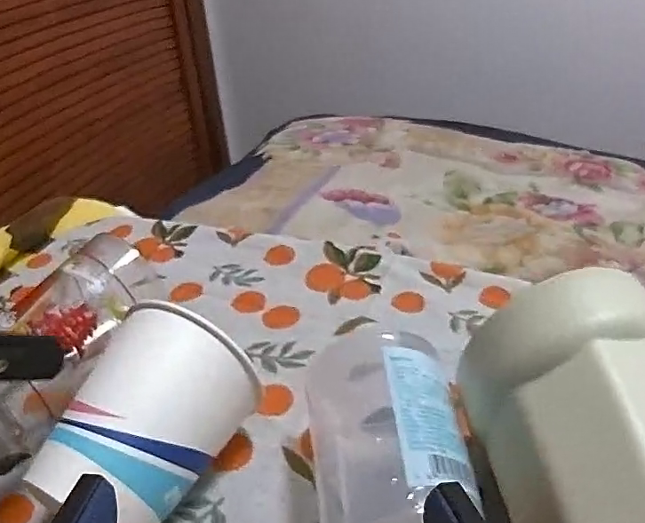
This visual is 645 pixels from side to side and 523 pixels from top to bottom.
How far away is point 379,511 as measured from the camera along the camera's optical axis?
0.486ft

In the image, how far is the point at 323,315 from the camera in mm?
304

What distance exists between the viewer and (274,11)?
204.1 centimetres

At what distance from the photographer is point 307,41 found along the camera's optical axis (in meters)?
2.073

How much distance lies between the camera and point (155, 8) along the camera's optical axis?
1036mm

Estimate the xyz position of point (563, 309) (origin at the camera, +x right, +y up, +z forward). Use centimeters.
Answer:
(7.9, -1.3, 16.6)

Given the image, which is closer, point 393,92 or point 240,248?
point 240,248

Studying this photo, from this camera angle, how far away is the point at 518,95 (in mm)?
1897

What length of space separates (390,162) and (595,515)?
3.406ft

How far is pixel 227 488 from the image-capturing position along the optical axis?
0.209 metres

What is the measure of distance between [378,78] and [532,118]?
24.00 inches

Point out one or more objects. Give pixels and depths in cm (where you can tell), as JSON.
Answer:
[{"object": "cream-coloured container", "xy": [614, 447], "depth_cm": 13.3}, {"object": "bed", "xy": [552, 198], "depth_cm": 101.3}, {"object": "clear plastic jar", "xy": [383, 455]}, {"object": "white paper cup", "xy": [152, 420], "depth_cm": 17.6}]

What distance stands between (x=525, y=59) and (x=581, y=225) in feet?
3.805

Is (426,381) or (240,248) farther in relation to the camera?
(240,248)

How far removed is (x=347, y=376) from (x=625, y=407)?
0.096 m

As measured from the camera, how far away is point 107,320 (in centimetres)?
24.0

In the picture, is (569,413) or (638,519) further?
(569,413)

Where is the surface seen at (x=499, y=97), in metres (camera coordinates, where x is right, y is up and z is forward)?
(0.670, 0.631, 1.930)
